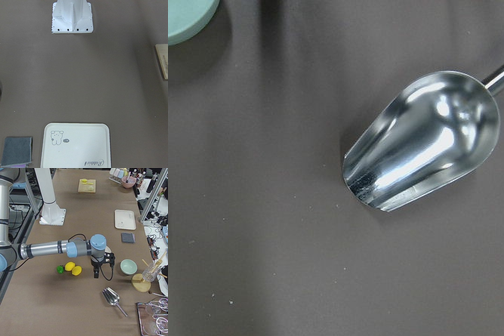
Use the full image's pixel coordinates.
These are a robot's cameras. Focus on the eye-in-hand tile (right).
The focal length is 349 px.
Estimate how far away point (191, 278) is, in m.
0.35
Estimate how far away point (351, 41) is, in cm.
36.0
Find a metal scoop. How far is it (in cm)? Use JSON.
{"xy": [421, 140], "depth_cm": 33.2}
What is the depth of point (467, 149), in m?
0.33
